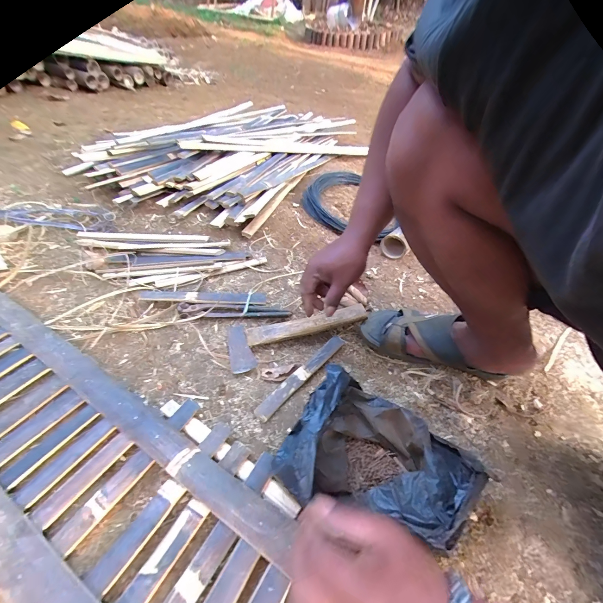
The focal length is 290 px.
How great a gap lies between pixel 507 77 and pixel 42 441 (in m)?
0.613

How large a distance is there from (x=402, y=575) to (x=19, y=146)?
61.05 inches

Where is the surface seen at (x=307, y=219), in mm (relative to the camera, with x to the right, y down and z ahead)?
(17, -236, 834)

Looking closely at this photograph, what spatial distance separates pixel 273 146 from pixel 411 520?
1097 millimetres

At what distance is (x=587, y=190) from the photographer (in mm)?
159

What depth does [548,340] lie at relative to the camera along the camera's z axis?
23.93 inches

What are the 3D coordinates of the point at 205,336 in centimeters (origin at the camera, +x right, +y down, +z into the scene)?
(-17.9, 6.5, 54.5)

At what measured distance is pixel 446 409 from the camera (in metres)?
0.483

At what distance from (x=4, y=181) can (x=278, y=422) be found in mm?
1087

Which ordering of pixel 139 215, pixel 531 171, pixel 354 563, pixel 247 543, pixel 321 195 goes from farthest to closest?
pixel 321 195, pixel 139 215, pixel 247 543, pixel 354 563, pixel 531 171

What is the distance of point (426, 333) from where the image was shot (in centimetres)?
53.8

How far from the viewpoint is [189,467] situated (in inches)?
14.66

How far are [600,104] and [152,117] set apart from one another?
165.9 centimetres

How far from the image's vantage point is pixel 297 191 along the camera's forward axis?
966mm

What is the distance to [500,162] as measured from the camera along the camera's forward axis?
21.0 cm

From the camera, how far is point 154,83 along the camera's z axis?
2015 millimetres

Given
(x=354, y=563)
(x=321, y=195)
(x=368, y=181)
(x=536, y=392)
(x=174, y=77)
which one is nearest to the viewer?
(x=354, y=563)

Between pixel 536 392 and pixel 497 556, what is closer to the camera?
pixel 497 556

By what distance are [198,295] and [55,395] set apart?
26.6 centimetres

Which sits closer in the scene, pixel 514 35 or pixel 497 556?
pixel 514 35

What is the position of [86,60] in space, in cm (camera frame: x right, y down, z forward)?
(-109.8, -122.8, 148.4)

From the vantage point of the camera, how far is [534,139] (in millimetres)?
182
